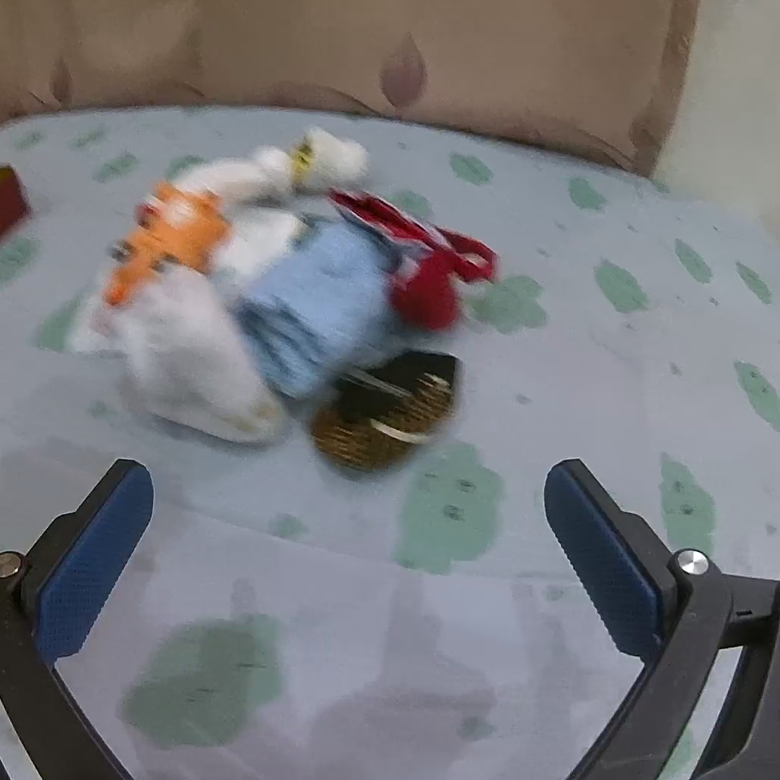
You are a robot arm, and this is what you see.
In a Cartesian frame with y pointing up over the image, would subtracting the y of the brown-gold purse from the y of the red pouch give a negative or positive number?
positive

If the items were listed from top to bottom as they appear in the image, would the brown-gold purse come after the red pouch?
yes

